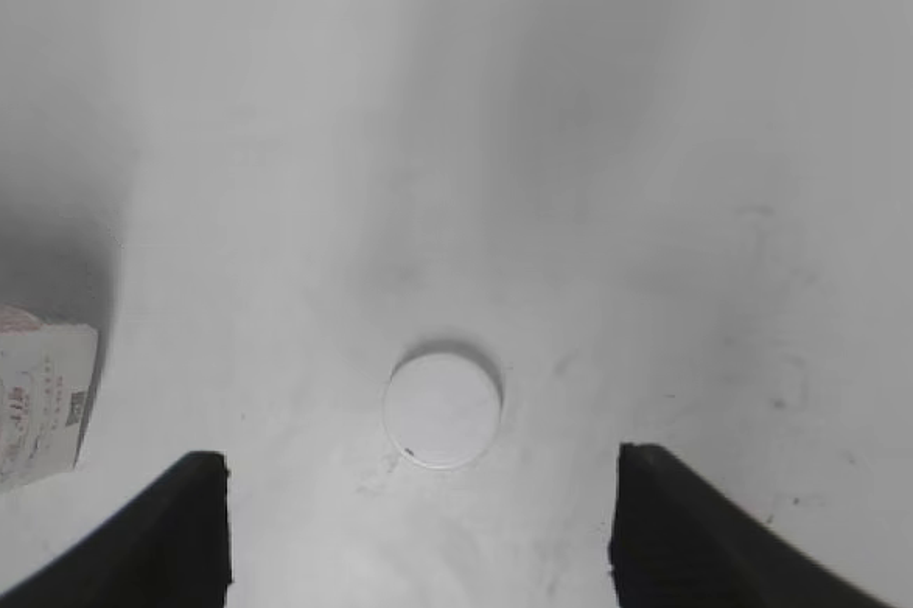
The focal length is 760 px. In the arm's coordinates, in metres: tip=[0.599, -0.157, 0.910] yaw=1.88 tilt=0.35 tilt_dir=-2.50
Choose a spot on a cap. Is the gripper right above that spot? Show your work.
Cap: pixel (444, 411)
Where the gripper would land: (461, 383)
Gap right in the picture ≈ -0.006 m
Gap up in the picture ≈ -0.010 m
Picture right, in the arm's axes = (cos(yaw), sin(yaw)) = (cos(1.88), sin(1.88)) = (-0.304, 0.953)
Picture up, in the arm's axes = (-sin(yaw), cos(yaw)) = (-0.953, -0.304)
Move = gap right × picture right + gap up × picture up = -0.006 × (-0.304, 0.953) + (-0.010) × (-0.953, -0.304) = (0.011, -0.003) m
Goal = tip + move = (0.599, -0.157) + (0.011, -0.003) = (0.610, -0.160) m
Length of the move = √(0.011² + (-0.003)²) = 0.011 m
Lined up (within 0.02 m)? 0.011 < 0.02, so yes
